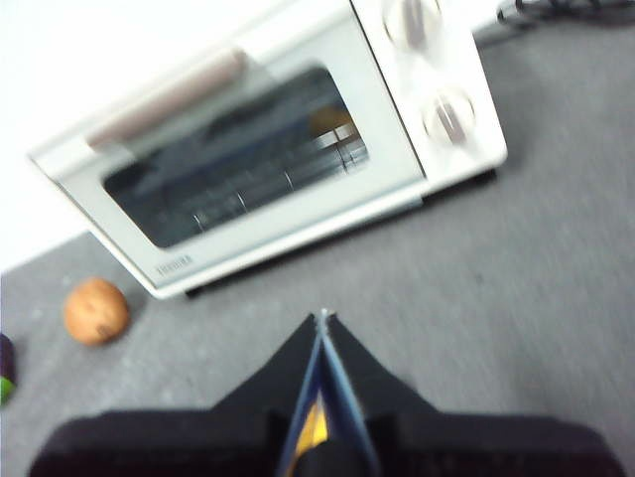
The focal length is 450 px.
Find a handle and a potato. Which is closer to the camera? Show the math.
Handle: at (170, 97), depth ≈ 31.7 cm
Potato: at (95, 311), depth ≈ 47.7 cm
Comparison: 31.7 < 47.7
Answer: handle
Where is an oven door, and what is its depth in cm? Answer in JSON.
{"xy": [259, 169], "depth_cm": 37.5}
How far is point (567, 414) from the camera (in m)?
0.217
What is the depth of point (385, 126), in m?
0.343
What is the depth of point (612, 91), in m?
0.405
